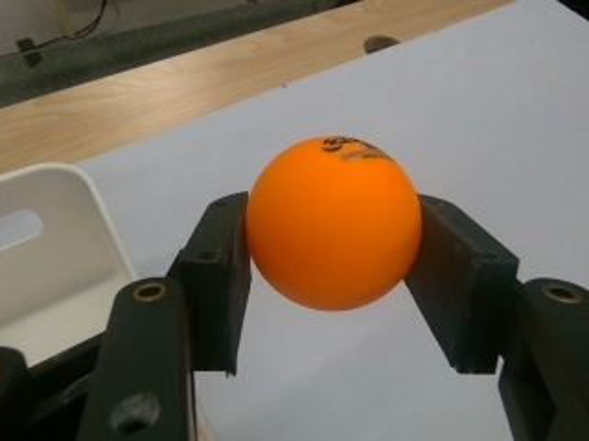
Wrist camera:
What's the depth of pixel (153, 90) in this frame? 14.3 in.
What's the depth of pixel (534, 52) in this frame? 17.1 in.
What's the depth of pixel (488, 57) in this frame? 16.5 in.
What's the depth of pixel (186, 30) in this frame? 57.3 in.
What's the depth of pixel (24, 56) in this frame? 51.6 in.
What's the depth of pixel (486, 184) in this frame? 12.9 in.
